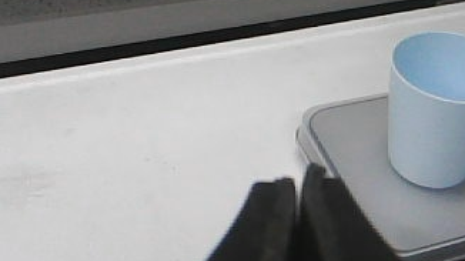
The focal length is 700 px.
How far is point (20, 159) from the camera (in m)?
0.51
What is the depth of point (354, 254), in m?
0.09
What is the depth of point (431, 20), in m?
0.70
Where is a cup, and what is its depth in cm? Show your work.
Pixel: (452, 80)
Edges: (450, 33), (450, 186)
Apparent size = 186 − 33 = 153 px
Real size ≈ 9.8 cm
Distance from the camera = focal length × real size / apparent size = 700 × 9.8 / 153 = 44.8 cm
